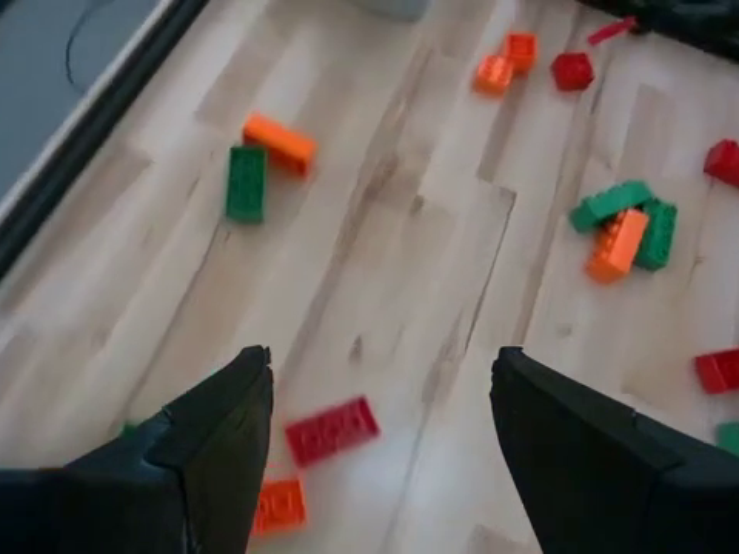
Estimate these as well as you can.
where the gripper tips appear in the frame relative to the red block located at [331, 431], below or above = above
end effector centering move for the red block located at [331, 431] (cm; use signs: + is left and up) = [1.6, -16.7]
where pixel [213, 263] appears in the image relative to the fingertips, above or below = above
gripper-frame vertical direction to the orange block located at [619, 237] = down
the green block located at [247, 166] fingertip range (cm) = 34.8
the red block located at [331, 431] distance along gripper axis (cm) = 20.3
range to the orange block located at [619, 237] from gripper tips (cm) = 39.5
